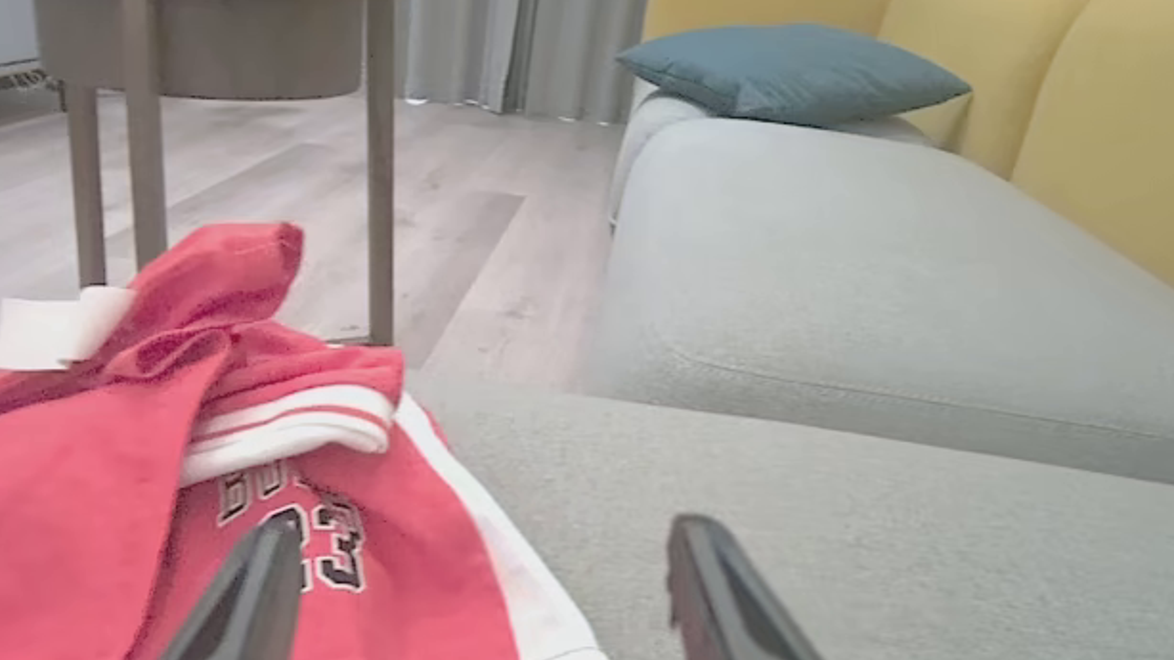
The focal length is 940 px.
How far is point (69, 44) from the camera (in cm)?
96.4
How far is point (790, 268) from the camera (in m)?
0.79
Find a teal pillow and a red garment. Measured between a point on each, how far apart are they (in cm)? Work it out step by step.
Teal pillow: pixel (805, 75), depth ≈ 162.5 cm
Red garment: pixel (41, 509), depth ≈ 27.9 cm
Difference in the image plane ≈ 99.4 cm
Depth difference = 162.5 - 27.9 = 134.6 cm
Total distance = sqrt(difference in the image plane^2 + depth difference^2) = sqrt(99.4^2 + 134.6^2) = 167.3 cm
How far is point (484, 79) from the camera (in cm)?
370.1
